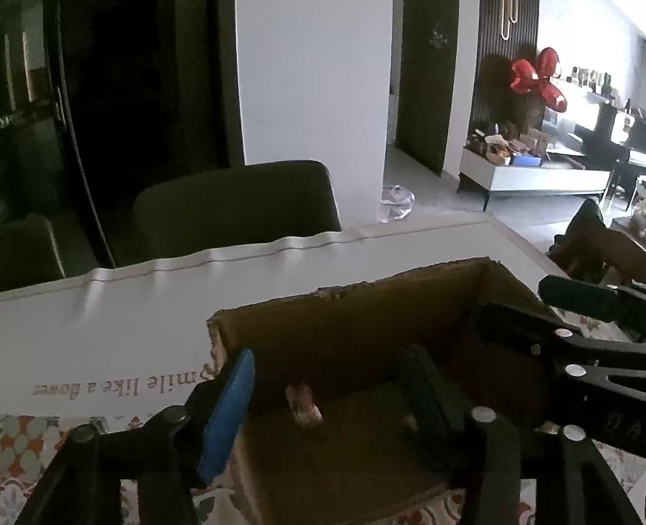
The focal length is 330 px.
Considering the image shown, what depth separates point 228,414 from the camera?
8.7cm

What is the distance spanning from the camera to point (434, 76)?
8.156 ft

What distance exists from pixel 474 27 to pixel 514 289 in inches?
99.51

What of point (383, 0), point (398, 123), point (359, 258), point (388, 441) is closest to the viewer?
point (388, 441)

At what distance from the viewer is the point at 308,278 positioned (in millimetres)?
478

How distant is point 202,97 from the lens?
3.734 ft

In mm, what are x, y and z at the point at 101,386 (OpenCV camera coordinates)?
(-271, 149, 309)

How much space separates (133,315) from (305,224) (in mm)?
333

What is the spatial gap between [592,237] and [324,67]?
1045 mm

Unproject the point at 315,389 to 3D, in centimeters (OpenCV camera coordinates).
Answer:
(-0.8, 11.6, 28.4)

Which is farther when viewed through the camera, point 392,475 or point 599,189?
point 599,189

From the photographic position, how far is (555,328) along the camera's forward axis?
4.11 inches

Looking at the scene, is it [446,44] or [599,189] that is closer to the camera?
[446,44]

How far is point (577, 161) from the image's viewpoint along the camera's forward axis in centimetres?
240.4

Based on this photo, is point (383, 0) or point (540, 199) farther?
point (540, 199)

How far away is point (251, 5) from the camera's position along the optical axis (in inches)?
33.62

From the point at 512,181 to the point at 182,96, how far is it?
2.210 m

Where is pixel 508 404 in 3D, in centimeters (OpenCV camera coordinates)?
(16.6, 12.6, 23.7)

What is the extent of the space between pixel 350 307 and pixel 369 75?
120.2 centimetres

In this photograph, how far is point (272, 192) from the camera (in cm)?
56.4

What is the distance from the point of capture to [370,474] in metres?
0.244

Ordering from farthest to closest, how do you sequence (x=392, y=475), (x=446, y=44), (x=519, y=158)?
(x=446, y=44), (x=519, y=158), (x=392, y=475)

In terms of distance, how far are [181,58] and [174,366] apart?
1.241 metres
